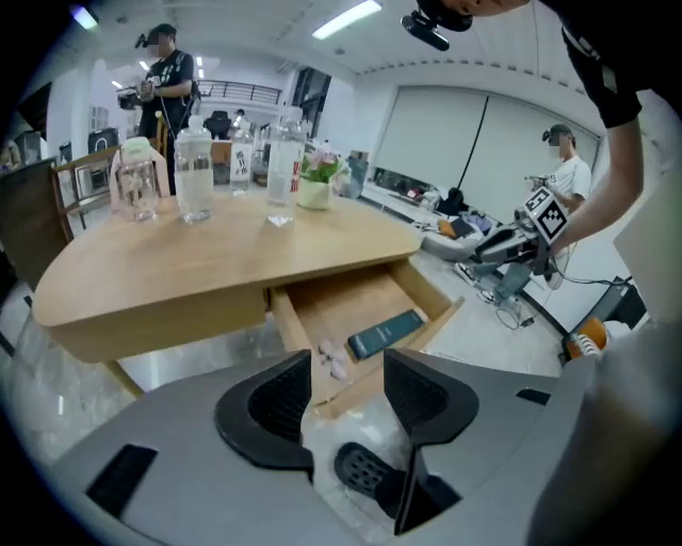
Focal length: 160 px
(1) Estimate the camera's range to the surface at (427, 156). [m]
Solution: 2.182
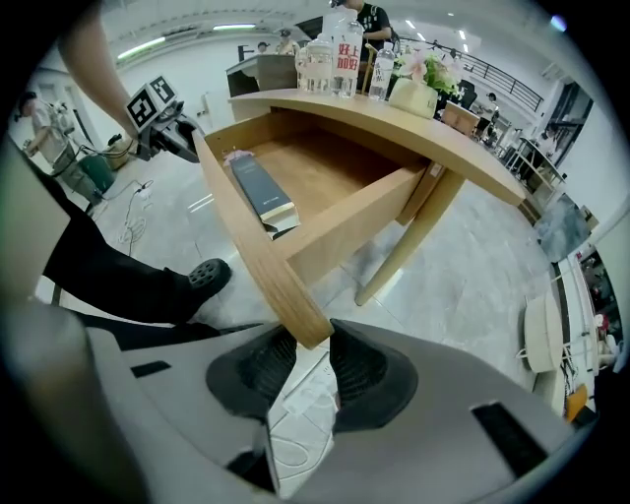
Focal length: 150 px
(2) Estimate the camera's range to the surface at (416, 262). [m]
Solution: 0.545
